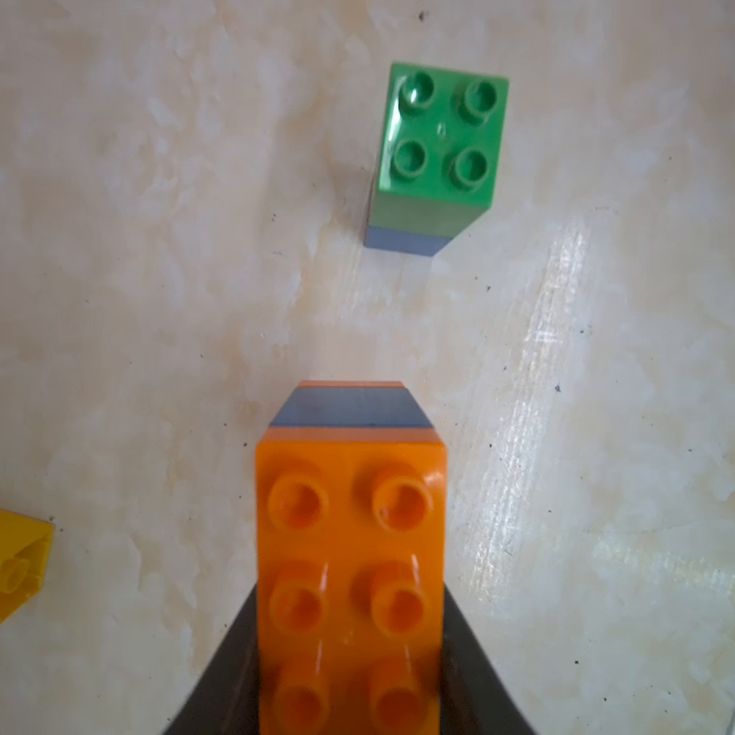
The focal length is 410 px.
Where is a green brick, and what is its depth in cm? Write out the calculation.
Location: (444, 108)
Edge pixels: (381, 144), (497, 161)
Size in pixels = √((497 − 381)² + (161 − 144)²) = 117 px
Physical size ≈ 3.0 cm
Depth = focal length × physical size / size in pixels = 410 × 3.0 / 117 = 10.5 cm
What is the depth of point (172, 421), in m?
0.193
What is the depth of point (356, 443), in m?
0.070
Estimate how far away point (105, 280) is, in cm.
18.9
